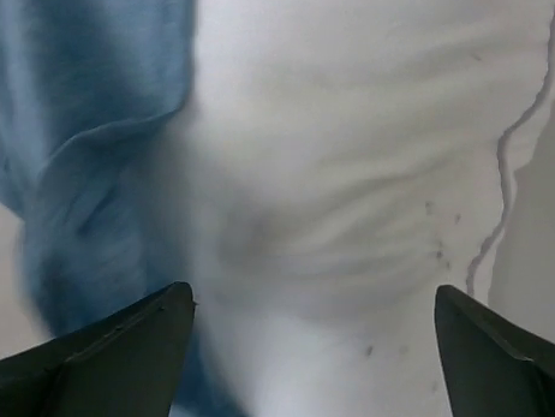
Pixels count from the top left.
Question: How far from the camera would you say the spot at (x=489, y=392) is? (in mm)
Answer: 87 mm, roughly.

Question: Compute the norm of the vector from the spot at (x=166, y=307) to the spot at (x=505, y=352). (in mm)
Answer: Around 86 mm.

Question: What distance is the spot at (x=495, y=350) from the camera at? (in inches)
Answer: Maybe 3.4 in.

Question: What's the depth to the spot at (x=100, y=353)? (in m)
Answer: The camera is 0.096 m from the spot at (x=100, y=353).

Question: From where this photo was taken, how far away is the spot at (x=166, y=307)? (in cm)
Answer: Looks like 13.0 cm.

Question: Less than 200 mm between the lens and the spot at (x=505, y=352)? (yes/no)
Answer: yes

